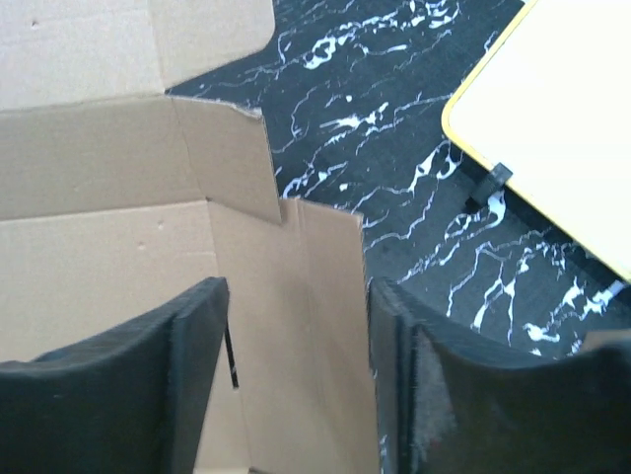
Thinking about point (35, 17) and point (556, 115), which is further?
point (556, 115)

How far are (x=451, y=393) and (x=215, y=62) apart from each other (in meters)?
0.167

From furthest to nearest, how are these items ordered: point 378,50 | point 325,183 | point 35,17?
point 378,50
point 325,183
point 35,17

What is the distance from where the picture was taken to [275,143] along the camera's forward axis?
34.9 cm

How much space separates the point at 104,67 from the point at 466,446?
0.648ft

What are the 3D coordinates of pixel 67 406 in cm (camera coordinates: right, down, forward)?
(-3.9, 2.6, 6.0)

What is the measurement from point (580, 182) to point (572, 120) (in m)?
0.041

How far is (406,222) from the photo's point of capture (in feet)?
1.016

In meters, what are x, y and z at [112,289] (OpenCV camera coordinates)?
(-0.130, 0.031, 0.246)

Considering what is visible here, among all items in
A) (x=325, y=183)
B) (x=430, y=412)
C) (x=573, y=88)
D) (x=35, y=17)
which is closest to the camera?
(x=430, y=412)

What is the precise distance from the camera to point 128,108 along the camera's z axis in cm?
18.4

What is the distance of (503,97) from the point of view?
279 millimetres

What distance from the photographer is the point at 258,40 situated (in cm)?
17.3

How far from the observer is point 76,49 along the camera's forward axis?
0.559 feet

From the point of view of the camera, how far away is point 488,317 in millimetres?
278

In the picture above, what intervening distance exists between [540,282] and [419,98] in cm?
18.6

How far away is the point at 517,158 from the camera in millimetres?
278

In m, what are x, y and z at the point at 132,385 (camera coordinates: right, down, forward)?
(-0.038, 0.030, 0.079)

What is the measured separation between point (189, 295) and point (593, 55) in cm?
28.8

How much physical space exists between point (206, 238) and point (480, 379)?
0.654 feet

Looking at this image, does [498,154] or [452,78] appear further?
[452,78]

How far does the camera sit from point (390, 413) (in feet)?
0.346

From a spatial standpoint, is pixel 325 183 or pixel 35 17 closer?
pixel 35 17
